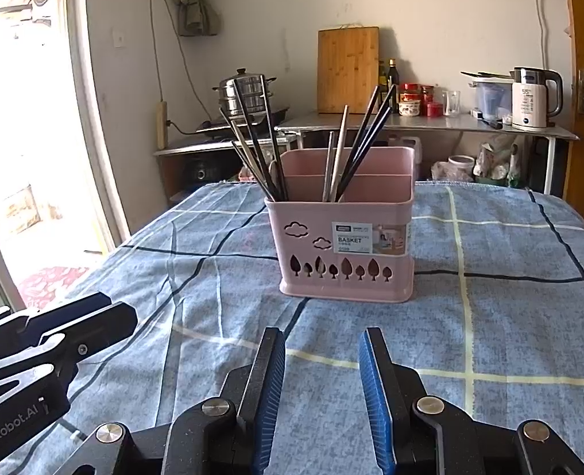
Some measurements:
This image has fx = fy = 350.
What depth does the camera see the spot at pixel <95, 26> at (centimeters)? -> 116.8 centimeters
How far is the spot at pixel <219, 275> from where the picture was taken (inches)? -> 17.6 inches
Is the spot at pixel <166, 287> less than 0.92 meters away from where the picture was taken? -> Yes
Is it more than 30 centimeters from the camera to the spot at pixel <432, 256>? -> Yes
